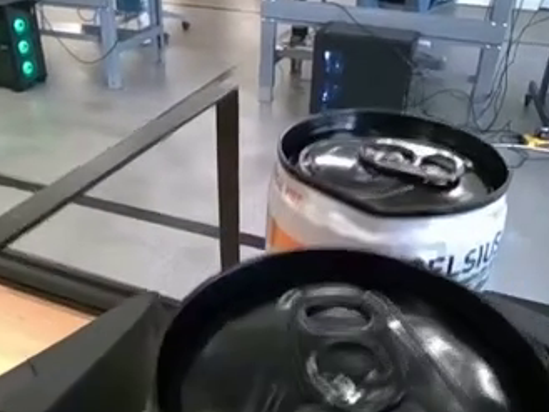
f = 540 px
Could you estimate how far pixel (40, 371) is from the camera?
Around 0.2 ft
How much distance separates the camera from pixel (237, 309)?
Around 0.3 ft
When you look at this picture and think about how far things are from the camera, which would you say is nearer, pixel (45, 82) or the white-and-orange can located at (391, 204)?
The white-and-orange can located at (391, 204)
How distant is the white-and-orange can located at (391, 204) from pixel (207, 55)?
Around 12.1 ft
